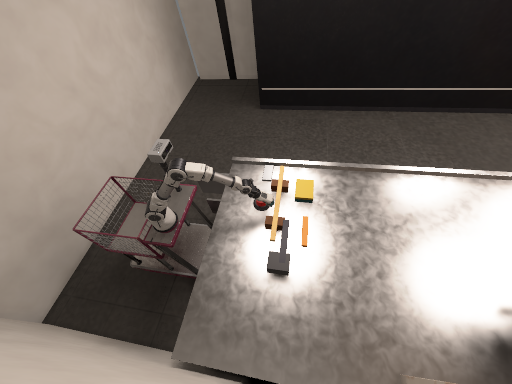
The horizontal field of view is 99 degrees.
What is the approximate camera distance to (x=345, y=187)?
5.053ft

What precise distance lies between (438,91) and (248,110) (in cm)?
279.1

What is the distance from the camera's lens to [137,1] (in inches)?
113.35

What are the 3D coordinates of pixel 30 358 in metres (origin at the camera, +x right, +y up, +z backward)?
(-0.664, -0.490, -0.646)

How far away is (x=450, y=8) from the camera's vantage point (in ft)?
7.864

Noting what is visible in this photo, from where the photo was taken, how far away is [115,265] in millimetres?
2328

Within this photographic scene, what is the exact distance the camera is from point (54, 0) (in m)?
1.944

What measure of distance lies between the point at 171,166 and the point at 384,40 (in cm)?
312.4

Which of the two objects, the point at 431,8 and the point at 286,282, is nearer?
the point at 286,282

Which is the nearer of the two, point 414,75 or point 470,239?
point 470,239

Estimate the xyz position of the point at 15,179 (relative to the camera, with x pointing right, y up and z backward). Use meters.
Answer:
(-1.946, 0.101, -1.776)

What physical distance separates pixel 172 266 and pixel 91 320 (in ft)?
2.829

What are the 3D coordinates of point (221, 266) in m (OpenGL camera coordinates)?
(-0.202, -0.437, -1.286)

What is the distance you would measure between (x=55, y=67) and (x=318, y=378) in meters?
3.040

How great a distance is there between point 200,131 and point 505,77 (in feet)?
13.807

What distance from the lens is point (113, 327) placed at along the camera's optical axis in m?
1.977

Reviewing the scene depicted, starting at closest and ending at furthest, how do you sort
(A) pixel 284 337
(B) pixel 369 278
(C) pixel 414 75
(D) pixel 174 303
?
1. (A) pixel 284 337
2. (B) pixel 369 278
3. (D) pixel 174 303
4. (C) pixel 414 75

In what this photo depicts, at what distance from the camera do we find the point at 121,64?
2.710 m

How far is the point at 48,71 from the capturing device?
1.943 metres

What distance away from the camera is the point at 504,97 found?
3.009 metres

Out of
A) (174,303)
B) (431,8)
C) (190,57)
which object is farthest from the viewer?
(190,57)

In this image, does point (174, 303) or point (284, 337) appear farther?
point (174, 303)

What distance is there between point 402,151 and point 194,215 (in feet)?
9.250
